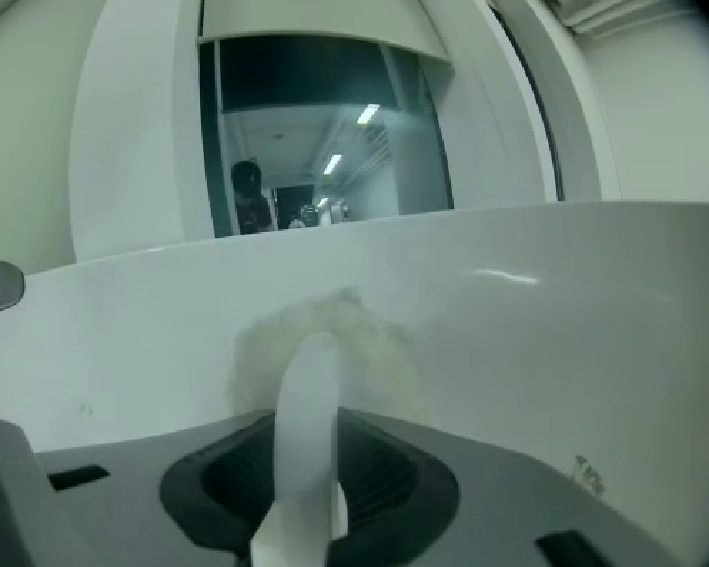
> Looking at this photo, what's the depth of the point at column 477, row 133, in cm?
Approximately 61cm
> What's the depth of the point at column 490, row 147 in this frame, in cm?
Approximately 59cm
> Estimate depth: the point at column 490, row 157. In cm, please.
Approximately 60cm
> I'd like the distance from the camera to the point at column 498, row 158. In cm, please.
Approximately 58cm
> Calculate the distance from the point at column 498, row 158 to the point at column 490, row 147. In cm, please.
Approximately 5cm
> Based on this photo, what's the distance between the point at column 490, row 157 and the point at column 477, row 133, in cm?
Approximately 9cm
